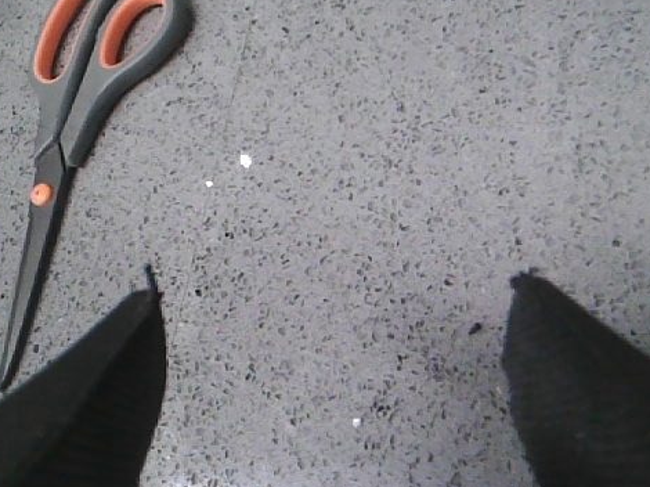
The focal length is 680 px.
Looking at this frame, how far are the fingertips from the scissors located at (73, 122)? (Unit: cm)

about 22.8 cm

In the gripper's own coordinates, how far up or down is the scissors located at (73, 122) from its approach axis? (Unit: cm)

down 2.5 cm

